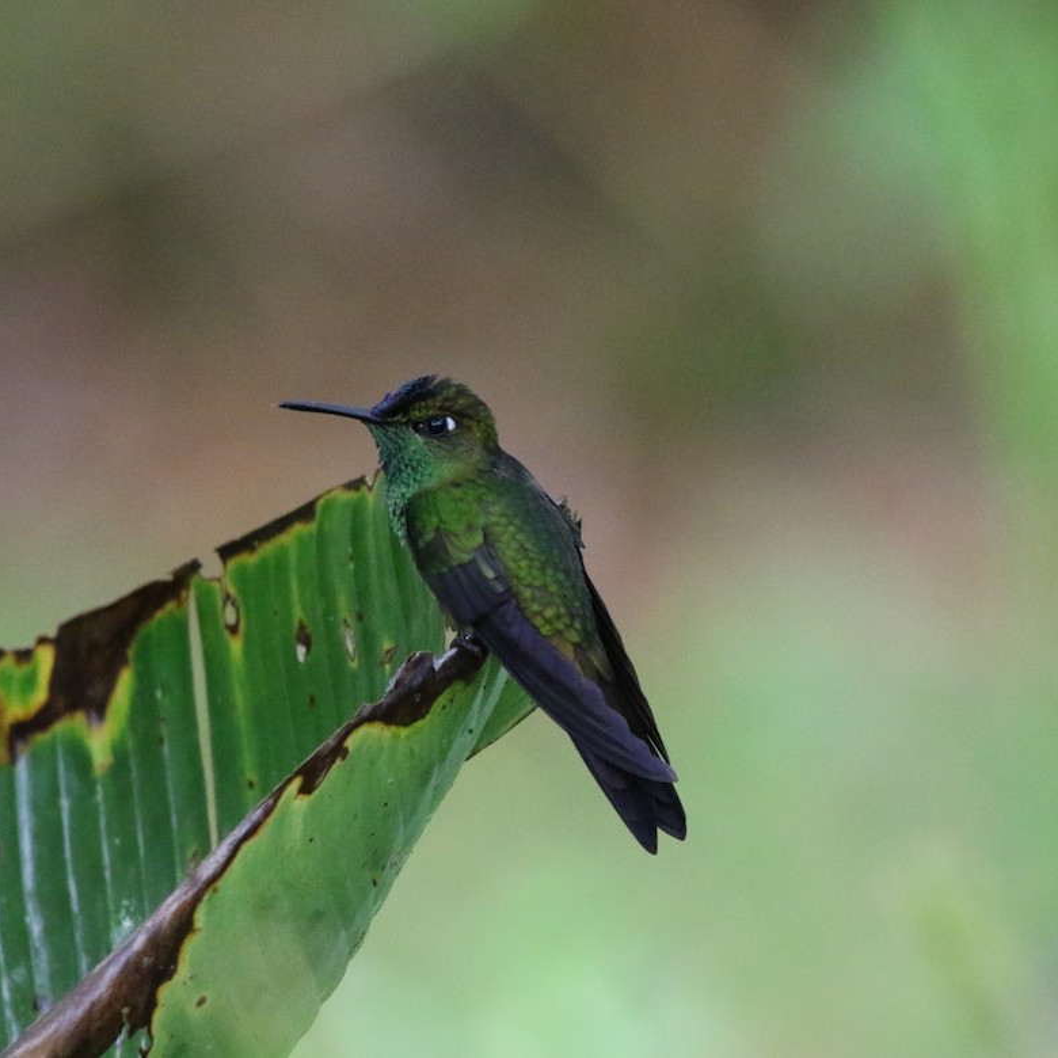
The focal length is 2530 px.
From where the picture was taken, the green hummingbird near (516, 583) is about 453 millimeters away.
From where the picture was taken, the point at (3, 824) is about 427 millimeters away.
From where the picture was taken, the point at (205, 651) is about 437 millimeters away.
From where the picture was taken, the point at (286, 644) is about 439 millimeters away.
